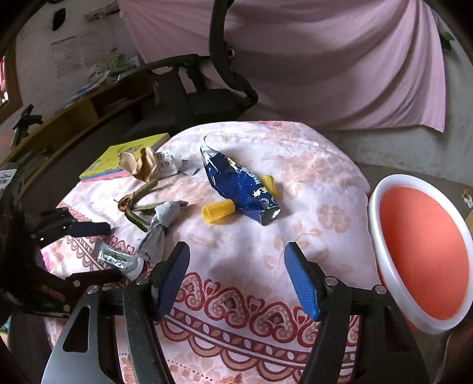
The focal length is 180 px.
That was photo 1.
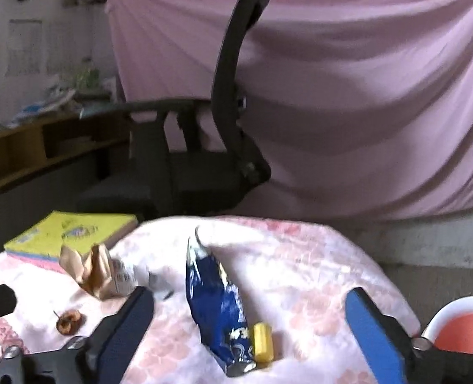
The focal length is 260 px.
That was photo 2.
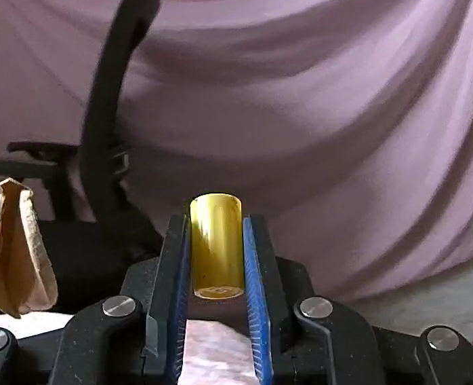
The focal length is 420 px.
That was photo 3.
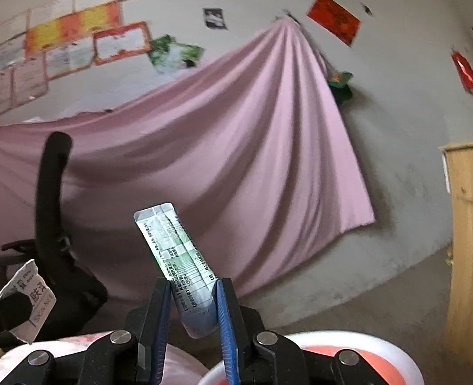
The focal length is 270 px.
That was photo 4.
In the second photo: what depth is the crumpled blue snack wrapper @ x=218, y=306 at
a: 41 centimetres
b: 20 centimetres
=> b
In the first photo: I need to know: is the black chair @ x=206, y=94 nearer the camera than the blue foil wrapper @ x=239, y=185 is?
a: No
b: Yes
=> a
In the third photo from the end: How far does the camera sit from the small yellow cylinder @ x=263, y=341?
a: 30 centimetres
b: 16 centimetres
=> b
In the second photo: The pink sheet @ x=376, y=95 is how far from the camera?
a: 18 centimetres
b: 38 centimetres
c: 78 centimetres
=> c
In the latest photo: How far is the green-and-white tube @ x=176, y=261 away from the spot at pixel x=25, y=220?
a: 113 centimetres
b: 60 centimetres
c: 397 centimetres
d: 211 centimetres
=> a
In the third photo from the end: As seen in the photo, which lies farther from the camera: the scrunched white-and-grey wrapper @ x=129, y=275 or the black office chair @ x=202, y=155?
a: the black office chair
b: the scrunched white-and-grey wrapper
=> a
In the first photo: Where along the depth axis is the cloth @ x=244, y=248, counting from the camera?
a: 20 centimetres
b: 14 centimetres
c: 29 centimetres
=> b
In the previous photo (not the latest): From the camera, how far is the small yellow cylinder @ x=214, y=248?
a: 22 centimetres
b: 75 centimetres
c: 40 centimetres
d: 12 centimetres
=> d
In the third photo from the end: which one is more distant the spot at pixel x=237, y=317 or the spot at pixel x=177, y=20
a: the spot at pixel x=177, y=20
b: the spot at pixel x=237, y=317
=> a
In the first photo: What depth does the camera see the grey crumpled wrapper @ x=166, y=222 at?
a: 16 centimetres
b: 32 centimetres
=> a
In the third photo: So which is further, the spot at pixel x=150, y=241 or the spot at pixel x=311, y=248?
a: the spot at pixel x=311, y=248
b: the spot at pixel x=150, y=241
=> a
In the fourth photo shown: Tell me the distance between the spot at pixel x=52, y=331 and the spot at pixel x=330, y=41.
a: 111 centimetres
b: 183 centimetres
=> b
